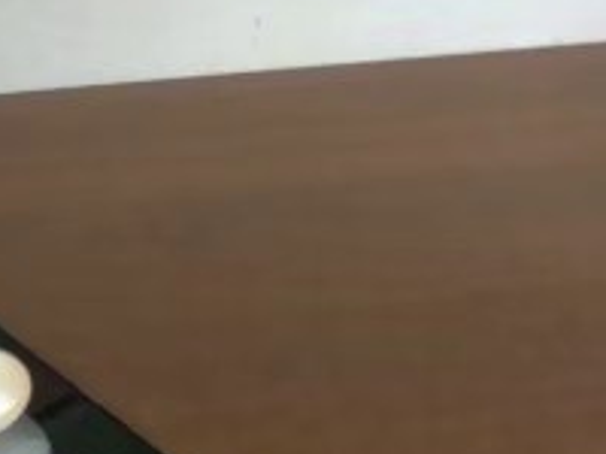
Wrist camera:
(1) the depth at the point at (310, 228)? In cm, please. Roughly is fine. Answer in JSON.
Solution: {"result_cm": 47}
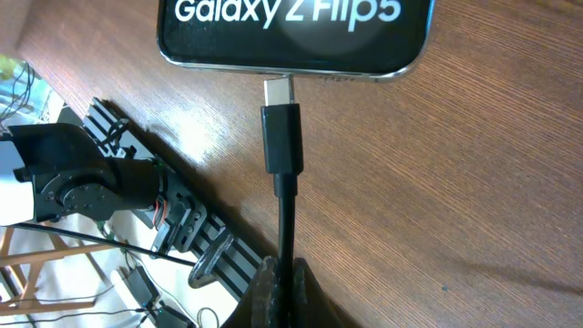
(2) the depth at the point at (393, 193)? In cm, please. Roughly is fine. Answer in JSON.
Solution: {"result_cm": 28}
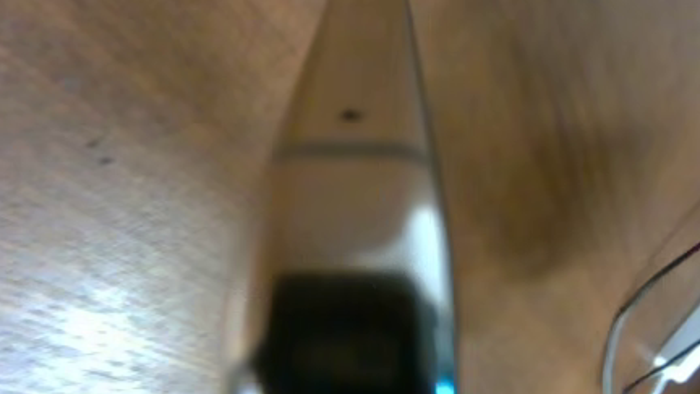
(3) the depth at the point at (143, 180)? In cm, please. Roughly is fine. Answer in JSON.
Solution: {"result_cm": 15}
